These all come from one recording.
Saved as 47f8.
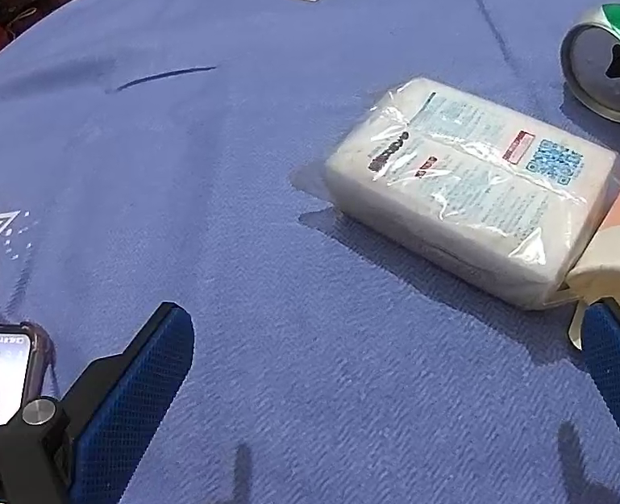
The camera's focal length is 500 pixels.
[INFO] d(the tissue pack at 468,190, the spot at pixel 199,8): 0.34 m
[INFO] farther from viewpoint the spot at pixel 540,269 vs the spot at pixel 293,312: the spot at pixel 293,312
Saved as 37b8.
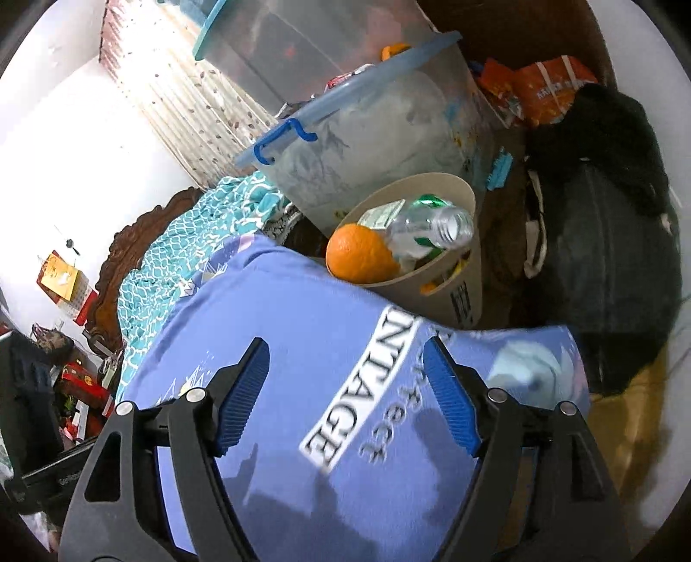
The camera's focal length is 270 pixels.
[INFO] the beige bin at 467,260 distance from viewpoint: 0.28 m
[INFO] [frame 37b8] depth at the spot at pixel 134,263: 1.82 m
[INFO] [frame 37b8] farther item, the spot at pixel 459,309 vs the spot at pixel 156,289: the spot at pixel 156,289
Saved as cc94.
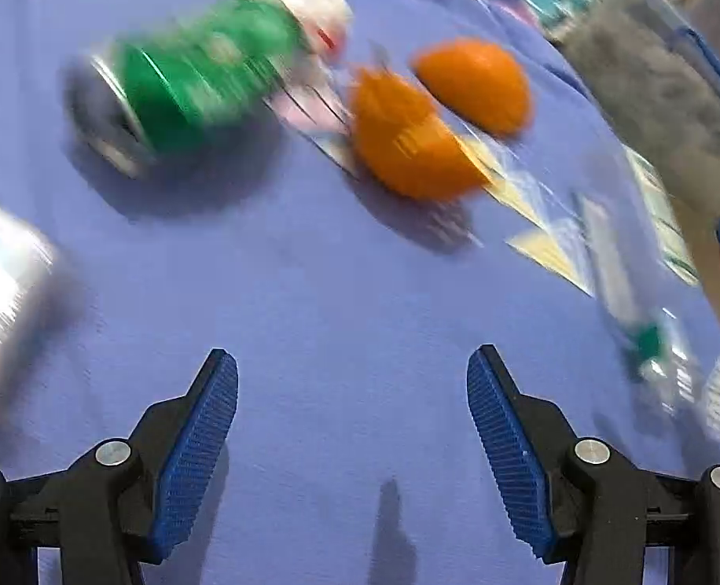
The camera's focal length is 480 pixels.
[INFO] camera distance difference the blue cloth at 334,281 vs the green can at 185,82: 0.06 m
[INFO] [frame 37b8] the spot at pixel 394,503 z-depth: 0.11 m
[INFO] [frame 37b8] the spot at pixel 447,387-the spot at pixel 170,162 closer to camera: the spot at pixel 447,387
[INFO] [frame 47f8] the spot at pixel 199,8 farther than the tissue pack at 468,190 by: 0.23 m
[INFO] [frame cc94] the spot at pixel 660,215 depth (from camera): 0.29 m
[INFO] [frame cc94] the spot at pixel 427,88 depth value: 0.34 m
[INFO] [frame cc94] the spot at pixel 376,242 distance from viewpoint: 0.24 m
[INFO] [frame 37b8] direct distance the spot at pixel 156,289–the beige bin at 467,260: 1.93 m
